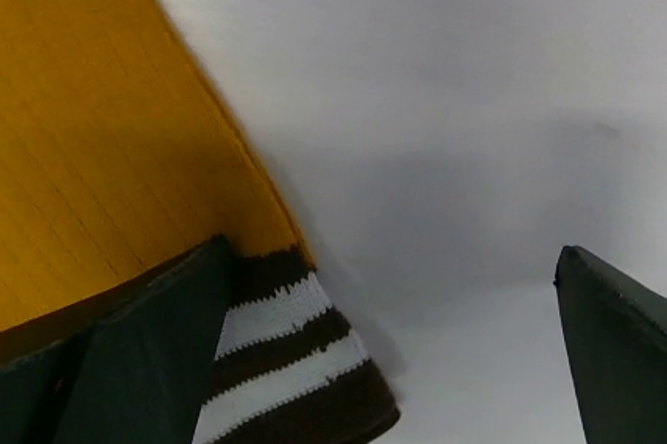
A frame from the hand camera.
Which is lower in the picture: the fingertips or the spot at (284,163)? the fingertips
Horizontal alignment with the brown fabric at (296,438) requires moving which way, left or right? left
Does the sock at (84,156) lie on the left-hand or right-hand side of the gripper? left
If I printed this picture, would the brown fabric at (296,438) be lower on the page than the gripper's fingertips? yes
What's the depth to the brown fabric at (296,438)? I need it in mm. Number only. 170
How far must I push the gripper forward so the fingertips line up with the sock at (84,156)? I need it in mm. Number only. 10
